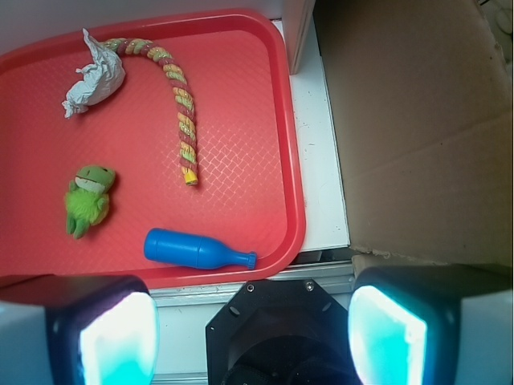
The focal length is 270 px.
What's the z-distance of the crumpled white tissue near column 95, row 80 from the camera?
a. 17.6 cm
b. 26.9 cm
b. 26.9 cm
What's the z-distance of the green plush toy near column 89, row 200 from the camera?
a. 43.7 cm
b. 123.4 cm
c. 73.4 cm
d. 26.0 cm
d. 26.0 cm
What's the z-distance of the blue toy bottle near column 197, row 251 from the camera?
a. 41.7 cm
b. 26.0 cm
b. 26.0 cm
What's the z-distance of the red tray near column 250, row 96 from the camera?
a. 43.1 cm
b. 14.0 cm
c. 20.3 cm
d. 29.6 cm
d. 29.6 cm
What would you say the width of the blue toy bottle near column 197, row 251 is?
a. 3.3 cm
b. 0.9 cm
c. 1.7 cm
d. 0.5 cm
a. 3.3 cm
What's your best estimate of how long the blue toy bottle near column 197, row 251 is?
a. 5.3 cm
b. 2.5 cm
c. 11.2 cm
c. 11.2 cm
